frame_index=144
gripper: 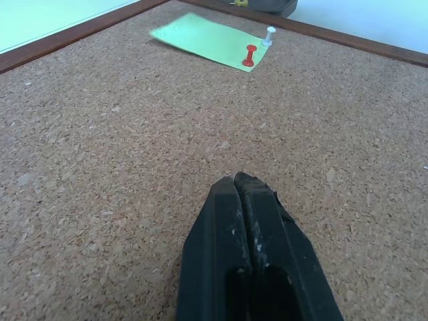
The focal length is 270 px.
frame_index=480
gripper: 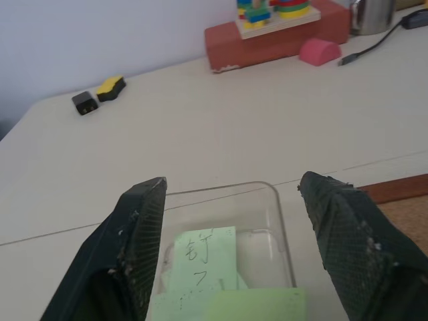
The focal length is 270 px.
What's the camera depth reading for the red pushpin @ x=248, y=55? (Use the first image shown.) 176 mm.
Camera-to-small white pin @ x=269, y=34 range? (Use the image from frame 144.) 196 mm.
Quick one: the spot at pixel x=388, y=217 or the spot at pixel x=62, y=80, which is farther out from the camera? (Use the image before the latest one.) The spot at pixel x=62, y=80.
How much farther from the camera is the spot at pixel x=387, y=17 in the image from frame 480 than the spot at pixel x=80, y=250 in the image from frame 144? 372 mm.
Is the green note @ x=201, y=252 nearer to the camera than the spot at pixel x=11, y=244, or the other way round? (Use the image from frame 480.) The green note @ x=201, y=252.
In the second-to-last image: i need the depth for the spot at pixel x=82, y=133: 123 mm.
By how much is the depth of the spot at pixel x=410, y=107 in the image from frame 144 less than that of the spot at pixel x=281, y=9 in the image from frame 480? 297 mm.
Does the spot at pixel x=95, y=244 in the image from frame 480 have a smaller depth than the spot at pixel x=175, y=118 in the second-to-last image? Yes.
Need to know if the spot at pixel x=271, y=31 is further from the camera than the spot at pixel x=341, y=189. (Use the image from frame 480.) Yes.
